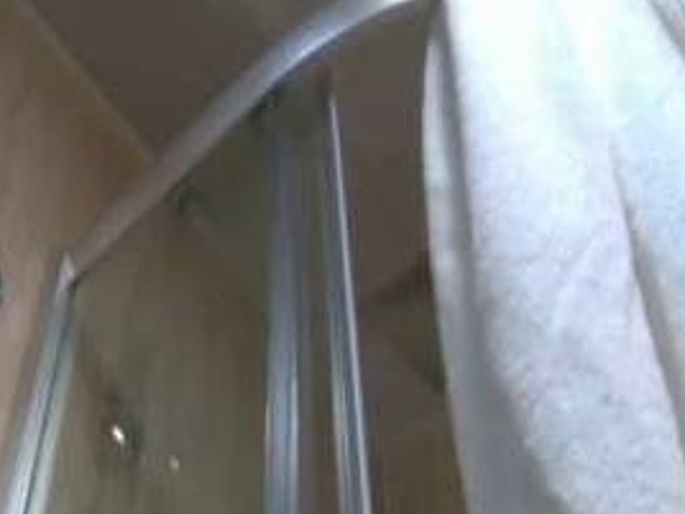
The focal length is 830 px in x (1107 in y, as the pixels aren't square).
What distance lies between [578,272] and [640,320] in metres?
0.039

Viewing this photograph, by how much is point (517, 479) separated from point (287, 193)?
0.424 meters

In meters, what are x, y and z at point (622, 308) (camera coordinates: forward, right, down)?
(0.520, 0.155, 0.023)

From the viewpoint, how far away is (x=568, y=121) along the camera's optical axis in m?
0.635

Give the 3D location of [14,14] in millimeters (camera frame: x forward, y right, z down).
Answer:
(1275, -524, -295)

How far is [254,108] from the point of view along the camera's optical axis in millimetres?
993

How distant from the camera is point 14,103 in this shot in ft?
3.923

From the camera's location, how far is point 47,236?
1.144 meters

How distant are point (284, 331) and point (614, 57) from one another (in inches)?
11.79

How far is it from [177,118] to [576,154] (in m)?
0.926

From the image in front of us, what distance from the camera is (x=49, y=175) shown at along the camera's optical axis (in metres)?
1.203

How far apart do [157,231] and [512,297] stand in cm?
63.3

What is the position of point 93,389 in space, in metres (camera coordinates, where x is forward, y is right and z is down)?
(1.062, -0.330, 0.131)

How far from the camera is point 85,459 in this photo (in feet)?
3.258

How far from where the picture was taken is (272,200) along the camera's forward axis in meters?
0.865

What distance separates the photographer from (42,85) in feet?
4.162

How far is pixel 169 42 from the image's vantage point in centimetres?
134.5
